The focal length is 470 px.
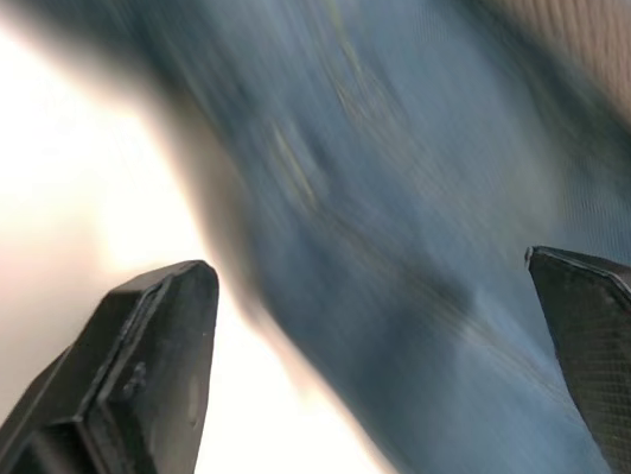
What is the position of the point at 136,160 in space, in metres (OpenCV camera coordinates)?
(-0.038, -0.016, 0.101)

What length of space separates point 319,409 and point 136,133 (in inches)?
2.94

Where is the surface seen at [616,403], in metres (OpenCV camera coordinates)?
(0.047, 0.026, 0.069)

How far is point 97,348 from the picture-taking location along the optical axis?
0.064 m

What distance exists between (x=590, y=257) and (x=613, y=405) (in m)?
0.027

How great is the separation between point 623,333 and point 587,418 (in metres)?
0.022

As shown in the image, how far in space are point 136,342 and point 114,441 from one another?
1.3cm

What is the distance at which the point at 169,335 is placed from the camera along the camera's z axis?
2.83 inches

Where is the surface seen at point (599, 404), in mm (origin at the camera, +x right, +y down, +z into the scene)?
(47, 28, 73)

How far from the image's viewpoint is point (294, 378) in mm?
108

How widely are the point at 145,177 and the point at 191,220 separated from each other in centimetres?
1.3

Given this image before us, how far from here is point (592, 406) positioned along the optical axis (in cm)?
7.5

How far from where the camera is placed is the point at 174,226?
10.3 cm

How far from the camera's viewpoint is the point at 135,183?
0.329 ft

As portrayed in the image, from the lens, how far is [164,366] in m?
0.069

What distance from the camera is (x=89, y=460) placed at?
2.25 inches

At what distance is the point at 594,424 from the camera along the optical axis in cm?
7.6
